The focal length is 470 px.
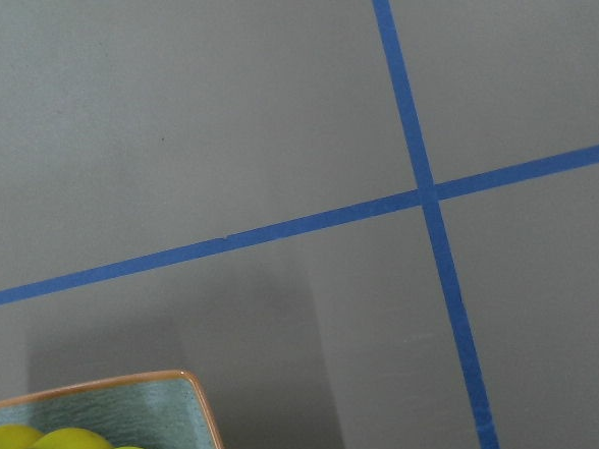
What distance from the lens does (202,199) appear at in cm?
32.3

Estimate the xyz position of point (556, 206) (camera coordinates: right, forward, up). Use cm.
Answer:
(14.9, 27.2, 1.1)

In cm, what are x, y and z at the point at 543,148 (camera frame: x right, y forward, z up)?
(14.3, 27.6, 4.5)

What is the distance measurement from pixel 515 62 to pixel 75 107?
1.000 feet

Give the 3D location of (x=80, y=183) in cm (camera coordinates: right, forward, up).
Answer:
(-15.9, 34.7, 3.0)

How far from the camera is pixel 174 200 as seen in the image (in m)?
0.328

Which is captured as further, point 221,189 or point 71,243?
point 71,243

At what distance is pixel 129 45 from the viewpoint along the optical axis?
0.348 m

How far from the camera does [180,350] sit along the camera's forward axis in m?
0.317

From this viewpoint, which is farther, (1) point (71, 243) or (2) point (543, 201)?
(1) point (71, 243)

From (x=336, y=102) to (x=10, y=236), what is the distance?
0.262 m

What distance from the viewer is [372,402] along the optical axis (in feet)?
0.937

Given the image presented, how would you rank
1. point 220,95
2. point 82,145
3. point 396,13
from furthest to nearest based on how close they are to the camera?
1. point 82,145
2. point 220,95
3. point 396,13

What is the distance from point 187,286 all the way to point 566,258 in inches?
9.26

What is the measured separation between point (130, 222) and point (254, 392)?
0.476ft

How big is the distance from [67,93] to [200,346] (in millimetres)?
214

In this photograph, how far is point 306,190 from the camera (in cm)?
30.7

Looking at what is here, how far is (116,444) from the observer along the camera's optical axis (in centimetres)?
26.9

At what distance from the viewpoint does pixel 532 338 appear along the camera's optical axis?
0.268 m

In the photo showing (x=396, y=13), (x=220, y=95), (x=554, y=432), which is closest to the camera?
(x=554, y=432)

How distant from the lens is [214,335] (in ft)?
1.026

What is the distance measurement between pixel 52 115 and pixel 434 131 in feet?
0.913

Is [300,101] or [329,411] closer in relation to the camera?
[329,411]
